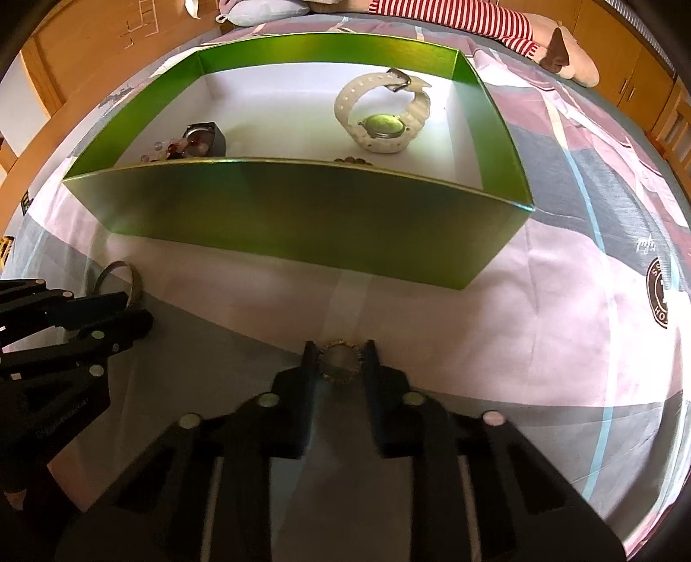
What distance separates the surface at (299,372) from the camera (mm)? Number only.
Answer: 94
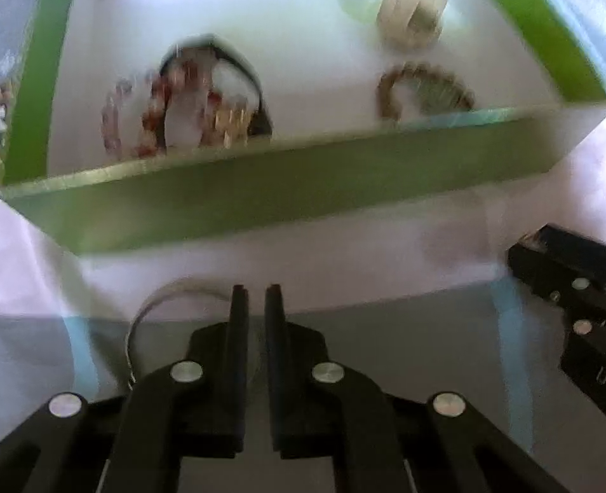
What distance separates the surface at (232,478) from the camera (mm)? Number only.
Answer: 143
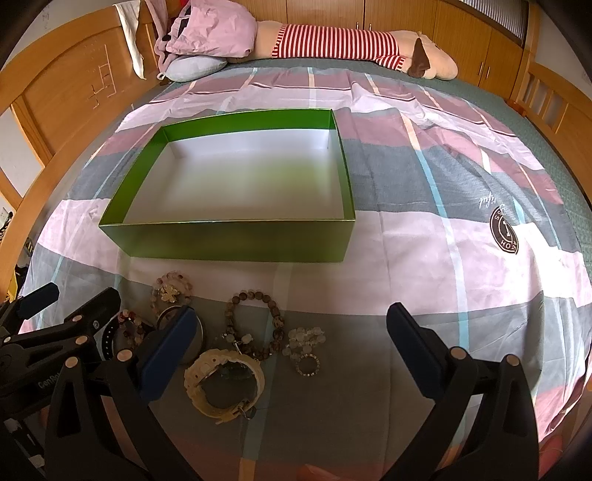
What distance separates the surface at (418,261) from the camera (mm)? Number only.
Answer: 228
